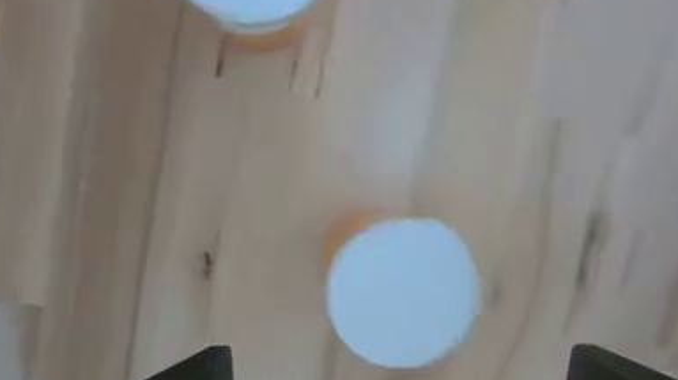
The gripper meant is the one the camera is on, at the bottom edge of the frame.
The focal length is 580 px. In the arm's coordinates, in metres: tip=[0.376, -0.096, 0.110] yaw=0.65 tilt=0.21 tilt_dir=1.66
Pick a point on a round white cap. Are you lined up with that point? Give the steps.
Round white cap: pixel (400, 292)
Spot straight below the gripper: (360, 297)
Error right in the image ≈ 0.012 m
Error up in the image ≈ 0.001 m
Image right, in the arm's axes = (cos(yaw), sin(yaw)) = (cos(0.65), sin(0.65)) = (0.796, 0.605)
Image up, in the arm's axes = (-sin(yaw), cos(yaw)) = (-0.605, 0.796)
Move = error right · image right + error up · image up = 0.012 · (0.796, 0.605) + 0.001 · (-0.605, 0.796) = (0.009, 0.008) m
Target = tip + move = (0.376, -0.096) + (0.009, 0.008) = (0.385, -0.088) m
Distance to move = √(0.009² + 0.008²) = 0.012 m
Lined up (within 0.02 m)? 0.012 < 0.02, so yes
